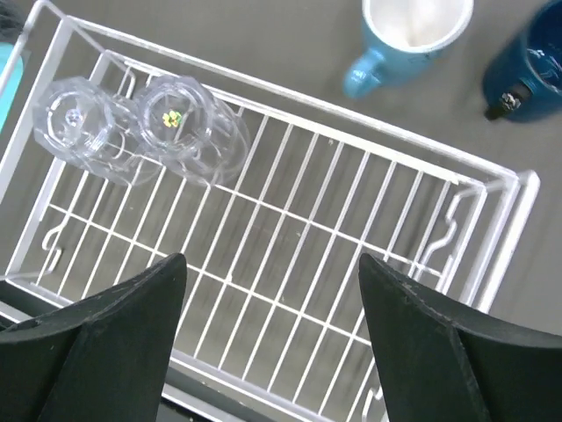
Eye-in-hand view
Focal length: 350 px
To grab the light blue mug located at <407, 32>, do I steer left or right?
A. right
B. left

A. right

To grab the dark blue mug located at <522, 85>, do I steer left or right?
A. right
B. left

A. right

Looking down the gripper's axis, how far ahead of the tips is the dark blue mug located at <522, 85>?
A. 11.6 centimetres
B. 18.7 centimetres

B. 18.7 centimetres

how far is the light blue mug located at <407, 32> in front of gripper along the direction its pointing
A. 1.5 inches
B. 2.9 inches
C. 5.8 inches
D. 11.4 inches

D. 11.4 inches

